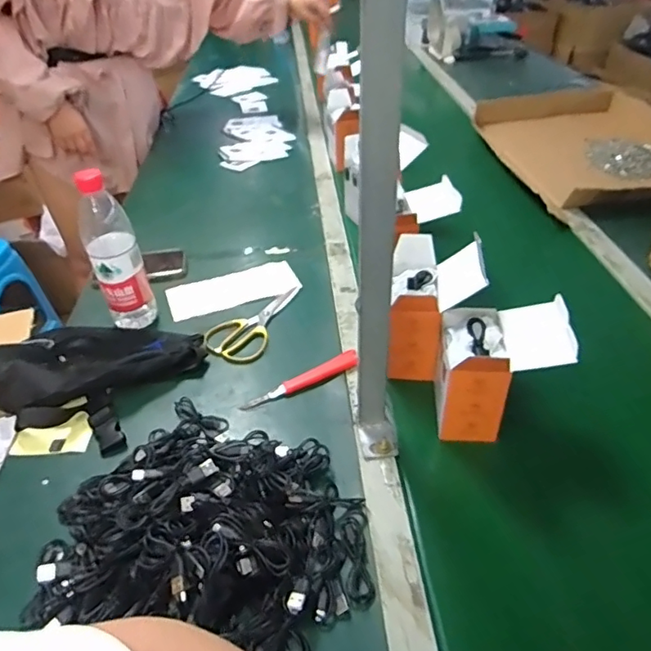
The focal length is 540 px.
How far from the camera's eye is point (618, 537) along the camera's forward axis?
0.59 m

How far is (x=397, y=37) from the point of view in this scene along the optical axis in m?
0.39

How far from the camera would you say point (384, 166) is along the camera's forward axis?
43.8cm

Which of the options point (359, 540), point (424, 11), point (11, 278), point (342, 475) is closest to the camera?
point (359, 540)

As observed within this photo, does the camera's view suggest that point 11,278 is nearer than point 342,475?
No

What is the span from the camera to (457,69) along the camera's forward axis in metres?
1.85

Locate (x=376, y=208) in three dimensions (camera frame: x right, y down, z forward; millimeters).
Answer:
(44, -99, 459)

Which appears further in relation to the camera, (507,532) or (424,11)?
(424,11)

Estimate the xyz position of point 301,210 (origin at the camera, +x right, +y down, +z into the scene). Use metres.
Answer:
(-0.047, -0.224, 1.047)

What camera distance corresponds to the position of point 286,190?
1113 mm

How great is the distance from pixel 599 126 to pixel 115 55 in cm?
115.8

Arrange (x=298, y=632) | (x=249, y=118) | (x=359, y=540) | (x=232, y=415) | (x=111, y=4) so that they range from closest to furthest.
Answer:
(x=298, y=632) < (x=359, y=540) < (x=232, y=415) < (x=111, y=4) < (x=249, y=118)

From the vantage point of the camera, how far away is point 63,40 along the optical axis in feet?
3.78

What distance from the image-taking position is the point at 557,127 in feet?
4.33

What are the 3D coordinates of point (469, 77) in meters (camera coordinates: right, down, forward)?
(0.493, -0.853, 1.847)

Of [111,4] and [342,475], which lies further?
[111,4]

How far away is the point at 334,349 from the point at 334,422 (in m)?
0.12

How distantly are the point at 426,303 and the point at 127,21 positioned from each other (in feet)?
3.40

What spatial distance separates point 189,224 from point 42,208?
41.14 inches

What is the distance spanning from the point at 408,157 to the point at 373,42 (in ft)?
1.79

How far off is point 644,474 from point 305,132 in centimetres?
108.5

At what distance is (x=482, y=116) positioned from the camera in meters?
1.34

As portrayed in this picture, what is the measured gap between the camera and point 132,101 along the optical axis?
130.0 cm
